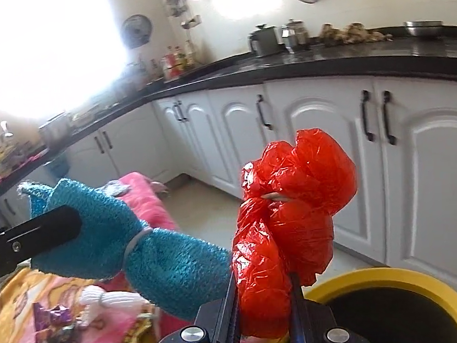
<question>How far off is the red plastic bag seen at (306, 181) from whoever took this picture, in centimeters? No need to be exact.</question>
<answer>13</answer>
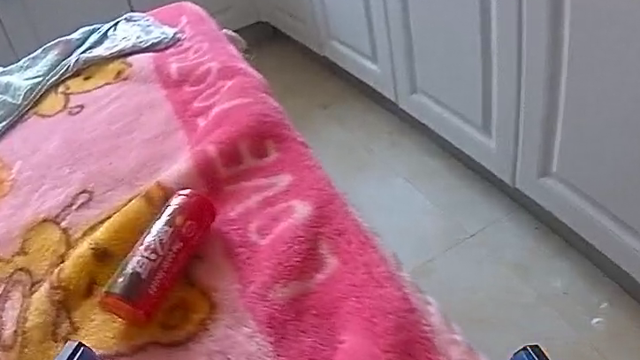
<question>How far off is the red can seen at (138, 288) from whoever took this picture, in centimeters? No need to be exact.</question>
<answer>29</answer>
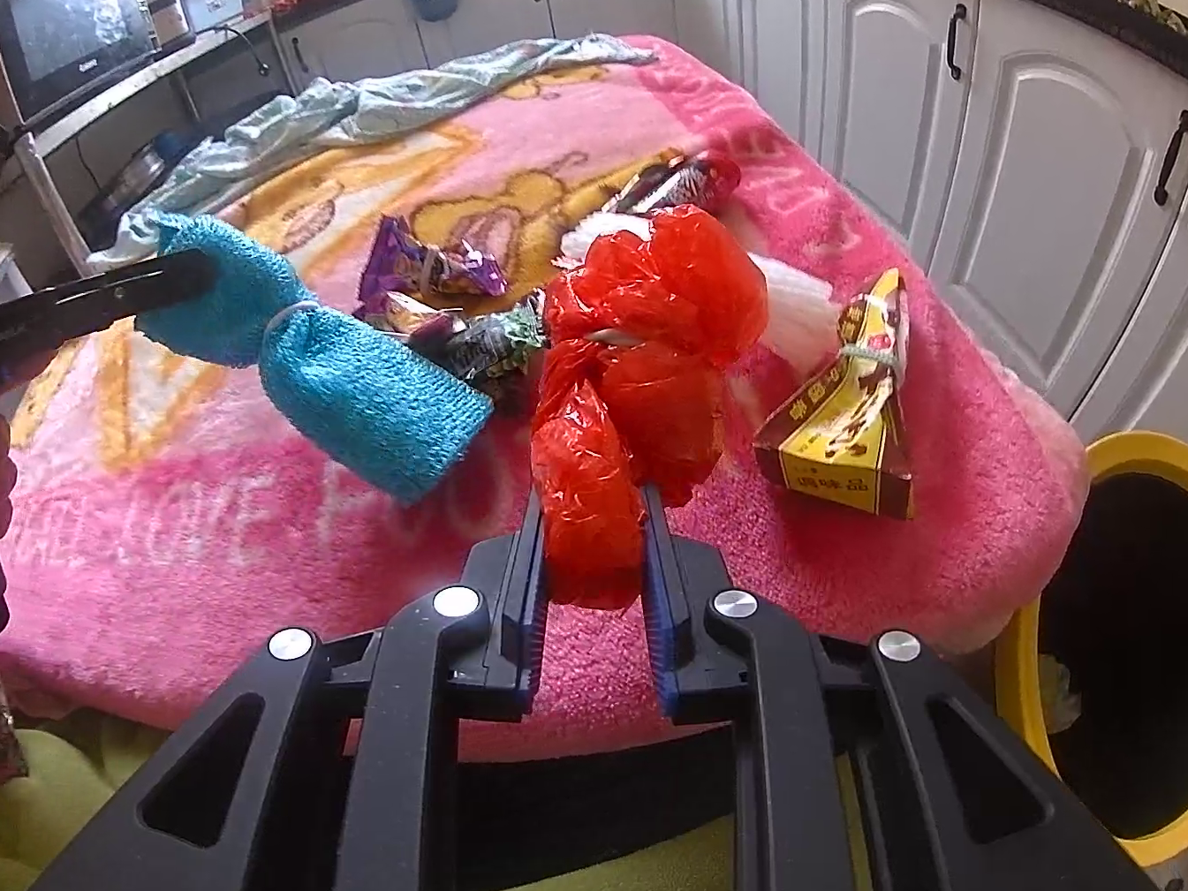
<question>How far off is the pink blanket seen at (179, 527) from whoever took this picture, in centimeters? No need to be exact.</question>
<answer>21</answer>
